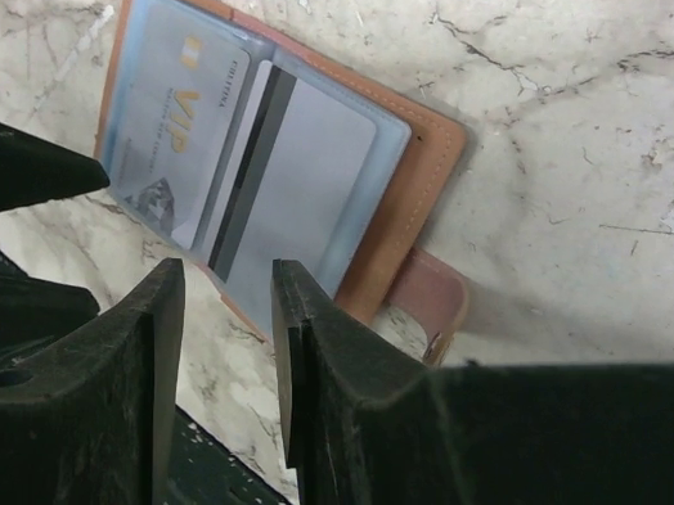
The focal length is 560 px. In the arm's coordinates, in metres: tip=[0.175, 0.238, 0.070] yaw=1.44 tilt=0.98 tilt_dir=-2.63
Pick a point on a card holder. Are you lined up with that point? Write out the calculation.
Card holder: at (365, 148)
Where the gripper would land if lowered vertically: (325, 240)
Offset right in the image ≈ 0.013 m
Offset up in the image ≈ 0.031 m
Image right, in the arm's axes = (cos(yaw), sin(yaw)) = (cos(1.44), sin(1.44)) = (0.130, 0.991)
Image up, in the arm's axes = (-sin(yaw), cos(yaw)) = (-0.991, 0.130)
Move = offset right × image right + offset up × image up = 0.013 × (0.130, 0.991) + 0.031 × (-0.991, 0.130) = (-0.029, 0.017) m
New position = tip + move = (0.175, 0.238) + (-0.029, 0.017) = (0.146, 0.255) m
Length of the move = √((-0.029)² + 0.017²) = 0.034 m
Lined up (within 0.02 m)? 0.034 ≥ 0.02, so no
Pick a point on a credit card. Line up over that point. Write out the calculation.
Credit card: at (192, 67)
Where the gripper would land if lowered vertically: (325, 240)
Offset right in the image ≈ -0.060 m
Offset up in the image ≈ 0.059 m
Image right, in the arm's axes = (cos(yaw), sin(yaw)) = (cos(1.44), sin(1.44)) = (0.130, 0.991)
Image up, in the arm's axes = (-sin(yaw), cos(yaw)) = (-0.991, 0.130)
Move = offset right × image right + offset up × image up = -0.060 × (0.130, 0.991) + 0.059 × (-0.991, 0.130) = (-0.066, -0.052) m
New position = tip + move = (0.175, 0.238) + (-0.066, -0.052) = (0.109, 0.186) m
Length of the move = √((-0.066)² + (-0.052)²) = 0.084 m
Lined up already (within 0.02 m)? 0.084 ≥ 0.02, so no
